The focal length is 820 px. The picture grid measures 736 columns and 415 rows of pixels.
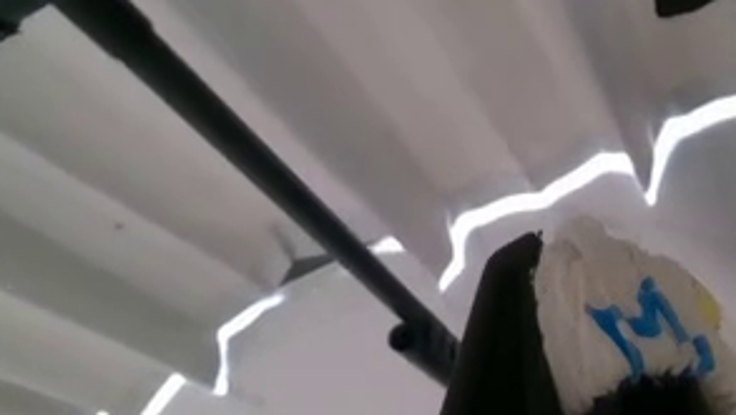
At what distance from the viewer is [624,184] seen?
142.0 centimetres

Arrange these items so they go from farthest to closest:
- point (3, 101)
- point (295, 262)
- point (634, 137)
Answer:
point (295, 262), point (634, 137), point (3, 101)

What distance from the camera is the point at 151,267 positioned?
1534 millimetres

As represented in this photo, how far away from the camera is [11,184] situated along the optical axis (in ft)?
4.168

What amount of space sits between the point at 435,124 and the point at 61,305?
2.248 ft

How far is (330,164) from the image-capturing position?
1.301 meters

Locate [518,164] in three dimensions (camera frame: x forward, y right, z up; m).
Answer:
(1.424, 0.269, 0.073)

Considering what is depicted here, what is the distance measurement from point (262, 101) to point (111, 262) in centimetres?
50.7

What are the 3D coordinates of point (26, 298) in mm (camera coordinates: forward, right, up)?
(1353, -528, -146)

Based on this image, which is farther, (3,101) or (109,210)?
(109,210)

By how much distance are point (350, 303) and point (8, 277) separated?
0.572m

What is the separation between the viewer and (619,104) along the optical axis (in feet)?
4.337

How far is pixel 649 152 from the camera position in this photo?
4.564ft

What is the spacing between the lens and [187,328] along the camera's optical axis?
1.632m

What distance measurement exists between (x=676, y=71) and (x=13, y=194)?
1.056 meters

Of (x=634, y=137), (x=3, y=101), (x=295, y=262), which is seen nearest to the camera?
(x=3, y=101)

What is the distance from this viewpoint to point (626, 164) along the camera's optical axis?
1414mm

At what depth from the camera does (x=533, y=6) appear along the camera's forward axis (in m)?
1.140

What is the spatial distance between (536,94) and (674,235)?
34.0 centimetres

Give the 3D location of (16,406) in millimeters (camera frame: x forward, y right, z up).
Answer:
(1577, -642, -372)

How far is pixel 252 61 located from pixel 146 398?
0.847 metres

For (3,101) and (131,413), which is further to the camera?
(131,413)

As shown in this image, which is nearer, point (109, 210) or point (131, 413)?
point (109, 210)
